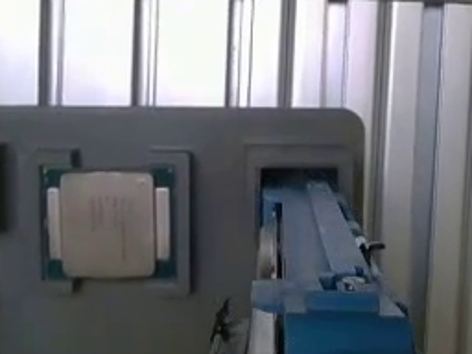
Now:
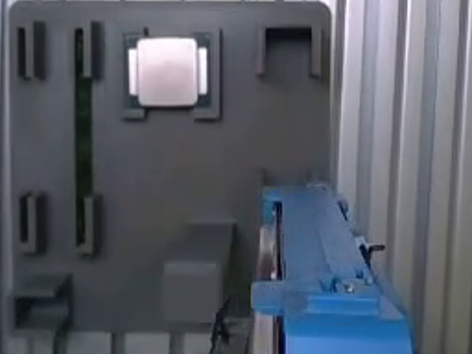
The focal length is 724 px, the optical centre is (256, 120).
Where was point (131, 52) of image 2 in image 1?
[52, 194]
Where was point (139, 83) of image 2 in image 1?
[63, 243]
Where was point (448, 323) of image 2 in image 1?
out of view
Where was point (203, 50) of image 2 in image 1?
[164, 191]
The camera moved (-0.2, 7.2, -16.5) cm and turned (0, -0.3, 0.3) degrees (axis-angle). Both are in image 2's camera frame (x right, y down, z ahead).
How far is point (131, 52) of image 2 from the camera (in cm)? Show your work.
Same point in image 1: (52, 194)
Lens distortion: small
Corrected for the turn = (52, 194) rotated by (0, 0.3, -0.3) degrees = (56, 195)
Disparity in y = 195 − 52 = 143 px
Pixels from centre = 195 − 120 = 75 px
Depth = (focal length × move down − pixels from centre × move ahead) ÷ disparity = (724 × 7.2 − 75 × (-16.5)) ÷ 143 = (5212.8 − (-1237.5)) ÷ 143 = 6450.3 ÷ 143 = 45.1 cm
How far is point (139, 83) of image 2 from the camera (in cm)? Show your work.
Same point in image 1: (63, 243)
Lens distortion: small
Corrected for the turn = (63, 243) rotated by (0, 0.3, -0.3) degrees = (68, 244)
Disparity in y = 244 − 83 = 161 px
Pixels from centre = 244 − 120 = 124 px
Depth = (focal length × move down − pixels from centre × move ahead) ÷ disparity = (724 × 7.2 − 124 × (-16.5)) ÷ 161 = (5212.8 − (-2046)) ÷ 161 = 7258.8 ÷ 161 = 45.1 cm
